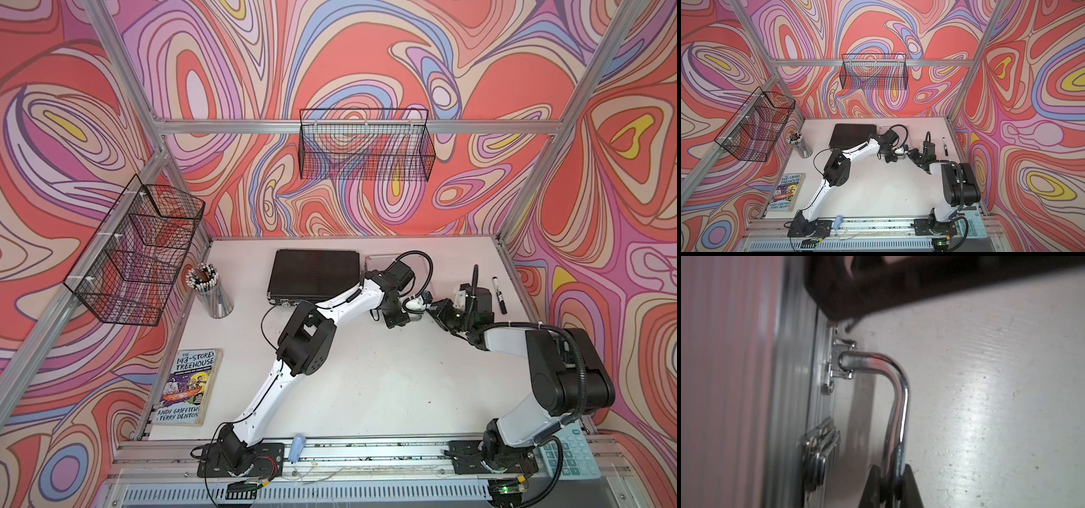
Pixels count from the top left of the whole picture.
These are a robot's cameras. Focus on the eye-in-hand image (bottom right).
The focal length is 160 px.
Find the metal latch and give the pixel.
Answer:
[821, 457]

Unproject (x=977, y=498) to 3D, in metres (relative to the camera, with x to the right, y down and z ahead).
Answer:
(0.066, 0.077, 0.113)

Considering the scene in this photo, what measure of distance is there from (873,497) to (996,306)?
0.427ft

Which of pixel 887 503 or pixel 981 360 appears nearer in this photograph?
pixel 887 503

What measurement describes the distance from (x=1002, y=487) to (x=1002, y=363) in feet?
0.267

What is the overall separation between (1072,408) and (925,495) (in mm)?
117

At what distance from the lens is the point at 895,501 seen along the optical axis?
0.070 metres

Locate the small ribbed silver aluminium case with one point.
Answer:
(712, 392)

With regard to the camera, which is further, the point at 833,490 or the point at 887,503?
the point at 833,490

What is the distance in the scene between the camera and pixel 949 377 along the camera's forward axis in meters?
0.111

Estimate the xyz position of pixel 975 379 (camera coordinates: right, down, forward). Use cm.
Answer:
(6.3, -0.2, 11.2)

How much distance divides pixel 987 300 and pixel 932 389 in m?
0.067

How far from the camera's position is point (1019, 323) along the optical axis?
0.111m

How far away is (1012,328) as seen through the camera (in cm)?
11.1

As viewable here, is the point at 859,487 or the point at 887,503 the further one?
the point at 859,487

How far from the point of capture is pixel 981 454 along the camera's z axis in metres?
0.113

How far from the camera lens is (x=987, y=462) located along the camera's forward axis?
0.113 meters

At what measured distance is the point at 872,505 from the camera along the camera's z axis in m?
0.066

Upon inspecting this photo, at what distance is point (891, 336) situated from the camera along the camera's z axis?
0.361 feet
